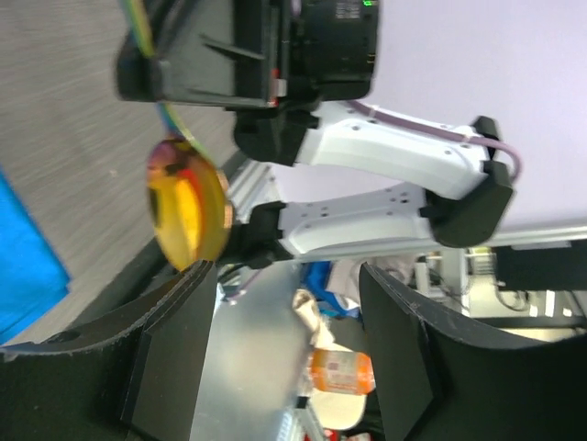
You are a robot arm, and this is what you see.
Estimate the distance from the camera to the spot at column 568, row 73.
0.585 meters
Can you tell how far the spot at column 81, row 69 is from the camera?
0.403 meters
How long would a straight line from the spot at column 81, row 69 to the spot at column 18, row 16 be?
0.068 meters
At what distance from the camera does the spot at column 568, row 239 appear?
0.733 meters
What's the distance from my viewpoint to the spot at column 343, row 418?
1.208 meters
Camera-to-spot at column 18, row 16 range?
0.346 meters
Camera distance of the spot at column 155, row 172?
0.158 meters
